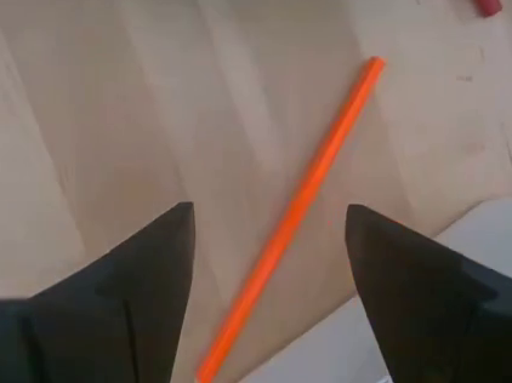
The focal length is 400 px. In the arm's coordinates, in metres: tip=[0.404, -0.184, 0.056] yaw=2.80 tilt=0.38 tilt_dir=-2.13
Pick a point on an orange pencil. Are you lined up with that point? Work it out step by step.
Orange pencil: at (305, 196)
Spot straight below the gripper: (243, 210)
Error right in the picture ≈ 0.026 m
Error up in the picture ≈ 0.006 m
Picture right, in the arm's axes = (cos(yaw), sin(yaw)) = (cos(2.80), sin(2.80)) = (-0.942, 0.335)
Picture up, in the arm's axes = (-sin(yaw), cos(yaw)) = (-0.335, -0.942)
Move = error right × picture right + error up × picture up = 0.026 × (-0.942, 0.335) + 0.006 × (-0.335, -0.942) = (-0.027, 0.003) m
New position = tip + move = (0.404, -0.184) + (-0.027, 0.003) = (0.377, -0.181) m
Distance to move = √((-0.027)² + 0.003²) = 0.027 m
Lined up (within 0.02 m)? 0.027 ≥ 0.02, so no
